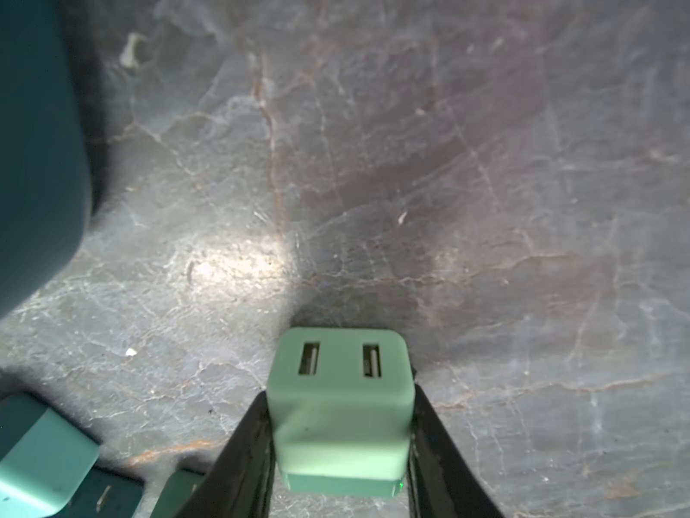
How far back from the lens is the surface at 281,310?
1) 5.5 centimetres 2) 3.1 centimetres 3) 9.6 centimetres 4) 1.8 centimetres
3) 9.6 centimetres
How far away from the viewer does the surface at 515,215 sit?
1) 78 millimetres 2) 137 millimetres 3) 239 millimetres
1) 78 millimetres
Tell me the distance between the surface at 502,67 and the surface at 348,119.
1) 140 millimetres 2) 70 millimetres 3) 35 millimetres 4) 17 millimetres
3) 35 millimetres
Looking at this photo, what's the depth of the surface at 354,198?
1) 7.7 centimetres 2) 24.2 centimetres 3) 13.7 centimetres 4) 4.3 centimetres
1) 7.7 centimetres
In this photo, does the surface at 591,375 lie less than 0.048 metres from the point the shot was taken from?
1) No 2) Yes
1) No
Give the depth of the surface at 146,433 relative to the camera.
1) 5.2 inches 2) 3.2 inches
1) 5.2 inches
